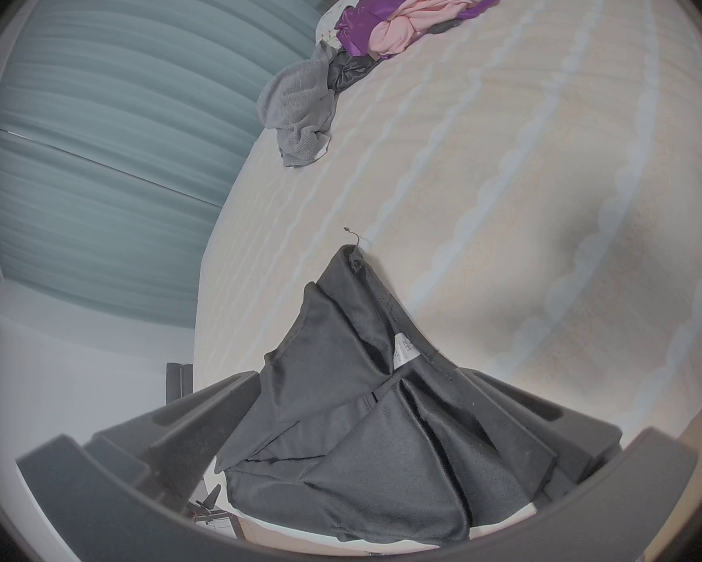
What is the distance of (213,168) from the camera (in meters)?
1.187

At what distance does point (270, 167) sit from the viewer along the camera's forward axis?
52.2cm

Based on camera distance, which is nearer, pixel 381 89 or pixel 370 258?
pixel 370 258

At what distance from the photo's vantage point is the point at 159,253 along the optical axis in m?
1.407

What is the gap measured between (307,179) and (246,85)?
130.6cm

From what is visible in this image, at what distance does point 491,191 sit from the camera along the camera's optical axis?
4.90 inches

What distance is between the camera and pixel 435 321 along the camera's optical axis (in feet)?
0.464

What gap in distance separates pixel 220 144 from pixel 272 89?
1190 mm

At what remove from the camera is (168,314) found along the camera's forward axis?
188.1cm

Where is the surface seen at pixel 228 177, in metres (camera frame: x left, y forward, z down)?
(0.871, 1.277, -0.726)

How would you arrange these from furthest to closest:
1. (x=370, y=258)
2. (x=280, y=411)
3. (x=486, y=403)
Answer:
1. (x=280, y=411)
2. (x=370, y=258)
3. (x=486, y=403)

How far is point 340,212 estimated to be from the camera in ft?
0.792

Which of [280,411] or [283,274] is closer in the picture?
[280,411]

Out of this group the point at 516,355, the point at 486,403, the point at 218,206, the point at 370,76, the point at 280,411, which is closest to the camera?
the point at 486,403

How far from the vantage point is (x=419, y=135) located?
17.8 cm

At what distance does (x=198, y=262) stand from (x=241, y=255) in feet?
5.150

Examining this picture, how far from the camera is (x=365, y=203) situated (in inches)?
8.44

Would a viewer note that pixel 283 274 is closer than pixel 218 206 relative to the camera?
Yes

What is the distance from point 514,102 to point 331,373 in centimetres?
28.4

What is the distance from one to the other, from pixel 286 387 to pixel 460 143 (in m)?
0.305

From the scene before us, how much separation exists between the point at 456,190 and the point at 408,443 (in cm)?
18.4

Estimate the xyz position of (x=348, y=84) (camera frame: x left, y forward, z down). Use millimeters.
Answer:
(4, 311, -376)

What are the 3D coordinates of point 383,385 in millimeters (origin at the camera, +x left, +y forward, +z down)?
(-24, 145, 76)
